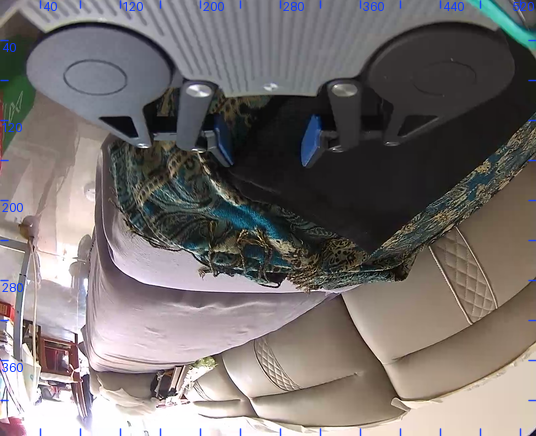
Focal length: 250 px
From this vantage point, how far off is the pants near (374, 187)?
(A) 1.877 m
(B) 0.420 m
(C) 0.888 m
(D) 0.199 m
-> D
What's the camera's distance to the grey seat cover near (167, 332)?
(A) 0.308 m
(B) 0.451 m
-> B
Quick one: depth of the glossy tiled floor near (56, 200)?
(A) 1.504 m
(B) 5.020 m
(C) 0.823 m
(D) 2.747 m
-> C
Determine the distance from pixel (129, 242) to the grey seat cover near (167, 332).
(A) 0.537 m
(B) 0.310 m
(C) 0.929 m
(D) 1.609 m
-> B
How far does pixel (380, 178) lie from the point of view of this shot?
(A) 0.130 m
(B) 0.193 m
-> B
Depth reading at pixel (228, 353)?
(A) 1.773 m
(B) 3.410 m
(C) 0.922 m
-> C
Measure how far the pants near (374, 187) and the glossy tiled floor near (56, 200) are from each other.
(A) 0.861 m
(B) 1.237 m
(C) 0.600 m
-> B
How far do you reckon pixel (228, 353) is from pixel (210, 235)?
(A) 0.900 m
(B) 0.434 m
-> A
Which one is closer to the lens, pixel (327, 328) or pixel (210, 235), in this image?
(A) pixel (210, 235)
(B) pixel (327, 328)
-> A
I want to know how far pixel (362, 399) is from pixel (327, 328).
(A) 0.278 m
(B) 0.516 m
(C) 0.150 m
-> A
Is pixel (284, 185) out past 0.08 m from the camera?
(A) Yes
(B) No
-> A
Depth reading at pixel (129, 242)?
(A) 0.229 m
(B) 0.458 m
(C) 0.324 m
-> A
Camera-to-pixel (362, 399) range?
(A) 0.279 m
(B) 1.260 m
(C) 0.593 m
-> C
